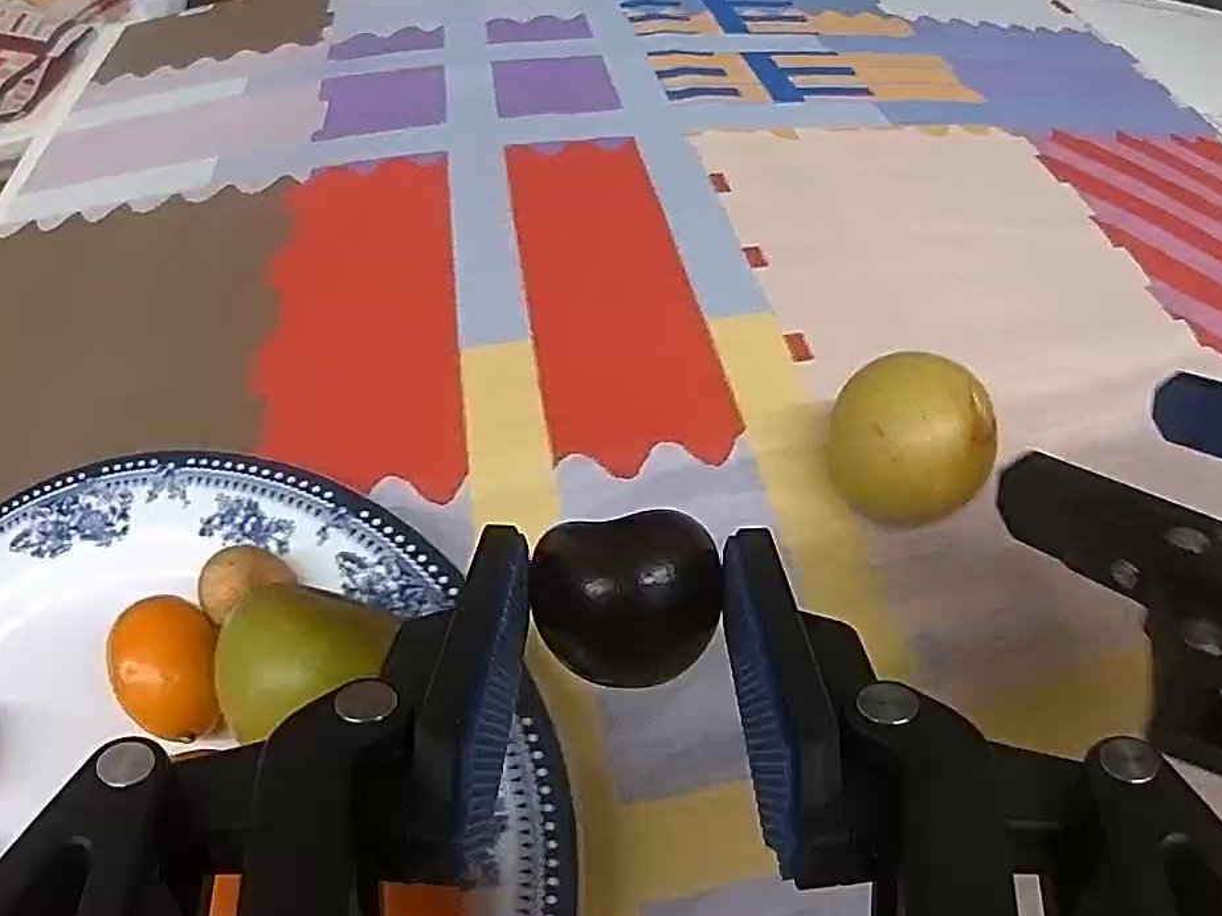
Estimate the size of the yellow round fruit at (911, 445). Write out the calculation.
Actual span ≈ 4.9 cm
Edge pixels: (902, 525), (923, 352)
Span in the image = sqrt((923 - 902)^2 + (525 - 352)^2) = 174 px
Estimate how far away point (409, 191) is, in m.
0.335
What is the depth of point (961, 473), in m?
0.205
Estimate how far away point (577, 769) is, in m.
0.178
